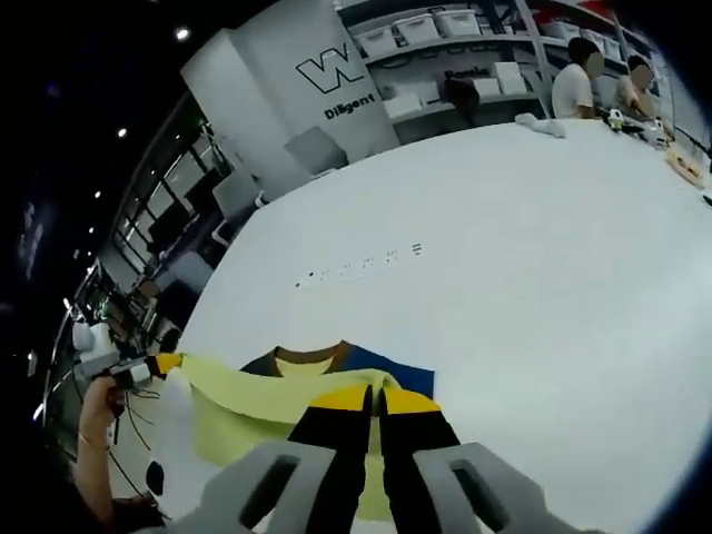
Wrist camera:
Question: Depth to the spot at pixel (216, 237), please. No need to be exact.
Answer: approximately 1.8 m

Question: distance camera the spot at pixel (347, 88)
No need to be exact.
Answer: approximately 1.7 m

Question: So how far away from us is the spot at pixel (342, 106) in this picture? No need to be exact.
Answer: approximately 1.9 m

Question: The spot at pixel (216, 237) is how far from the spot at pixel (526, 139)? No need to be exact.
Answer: approximately 2.3 m

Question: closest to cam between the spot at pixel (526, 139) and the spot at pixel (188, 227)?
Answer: the spot at pixel (526, 139)

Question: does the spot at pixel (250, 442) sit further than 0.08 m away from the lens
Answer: yes

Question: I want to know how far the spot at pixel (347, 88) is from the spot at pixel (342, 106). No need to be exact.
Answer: approximately 0.2 m

